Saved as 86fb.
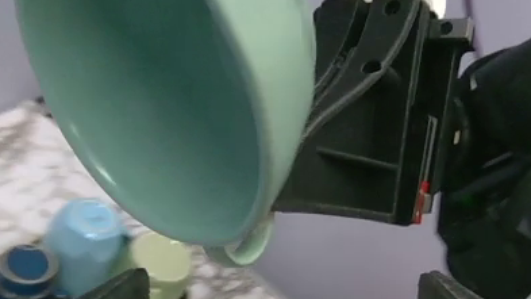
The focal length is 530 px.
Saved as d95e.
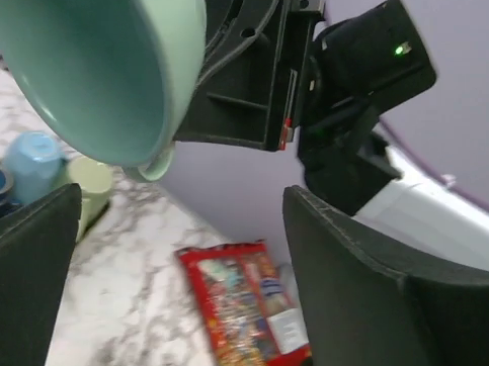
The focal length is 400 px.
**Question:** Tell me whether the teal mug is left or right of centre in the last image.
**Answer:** left

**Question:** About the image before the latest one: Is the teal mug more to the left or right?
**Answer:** left

